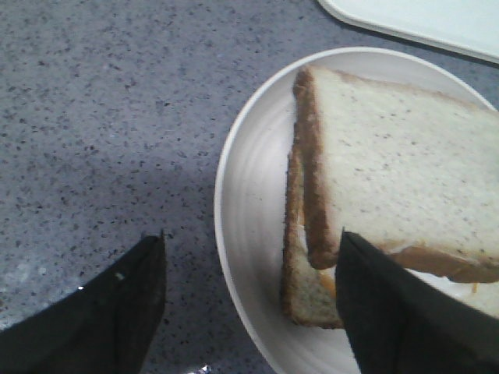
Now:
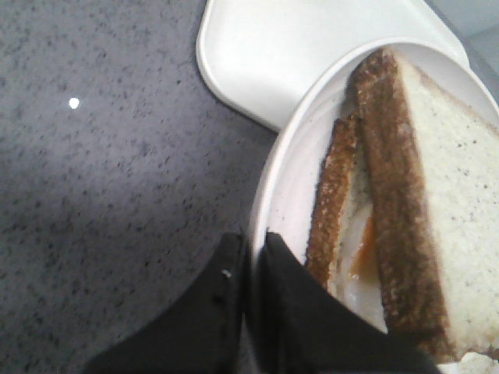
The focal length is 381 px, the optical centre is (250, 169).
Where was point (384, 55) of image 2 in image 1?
moved
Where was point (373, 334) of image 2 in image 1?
on the gripper
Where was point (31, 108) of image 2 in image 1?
[192, 63]
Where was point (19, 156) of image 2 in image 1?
[191, 100]
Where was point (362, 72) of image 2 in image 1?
moved
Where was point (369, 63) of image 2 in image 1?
moved
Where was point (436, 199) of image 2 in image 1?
moved
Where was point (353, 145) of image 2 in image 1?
moved
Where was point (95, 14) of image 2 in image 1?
out of view
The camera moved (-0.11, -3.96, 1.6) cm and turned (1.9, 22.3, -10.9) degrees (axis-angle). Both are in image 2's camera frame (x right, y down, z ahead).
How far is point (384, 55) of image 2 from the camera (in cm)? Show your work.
Match in image 1: it moved, so can't triangulate
Estimated depth ~ 16.0 cm
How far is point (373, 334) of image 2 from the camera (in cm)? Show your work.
Match in image 1: it moves with the camera, so can't triangulate
Estimated depth ~ 6.8 cm
